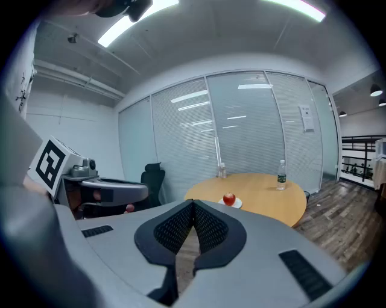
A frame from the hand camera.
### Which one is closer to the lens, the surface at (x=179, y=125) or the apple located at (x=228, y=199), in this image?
the apple located at (x=228, y=199)

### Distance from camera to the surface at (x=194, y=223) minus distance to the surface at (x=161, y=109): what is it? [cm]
about -138.2 cm

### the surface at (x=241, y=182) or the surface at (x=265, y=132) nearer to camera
the surface at (x=241, y=182)

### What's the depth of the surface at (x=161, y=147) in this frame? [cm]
about 150.8 cm

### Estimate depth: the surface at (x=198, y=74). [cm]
about 128.3 cm

